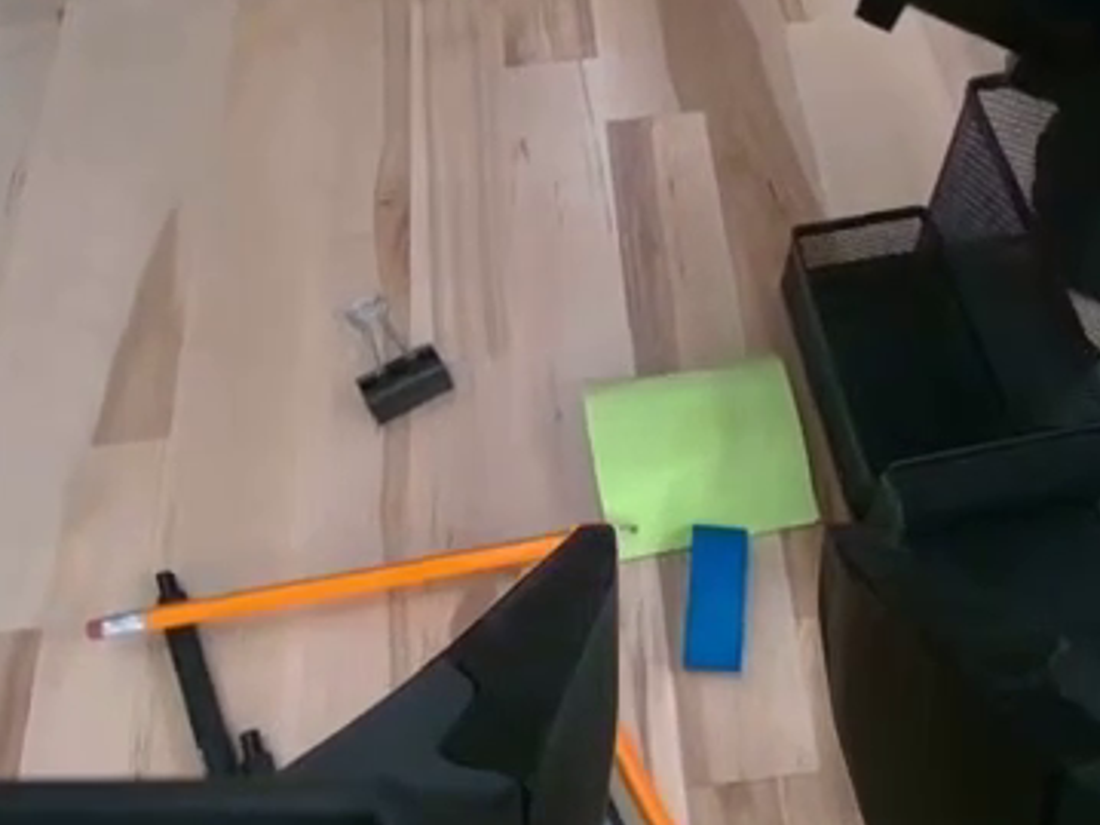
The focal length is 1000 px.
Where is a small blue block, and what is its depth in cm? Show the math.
Location: (718, 559)
Edges: (711, 671), (721, 527)
Size in the image = √((721 - 711)² + (671 - 527)²) = 144 px
Actual size ≈ 4.9 cm
Depth = focal length × actual size / size in the image = 1000 × 4.9 / 144 = 34.0 cm
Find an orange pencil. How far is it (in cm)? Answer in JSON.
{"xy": [424, 571], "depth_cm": 34.2}
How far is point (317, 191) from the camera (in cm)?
43.5
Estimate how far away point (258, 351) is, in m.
0.399
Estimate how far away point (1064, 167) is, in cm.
23.5
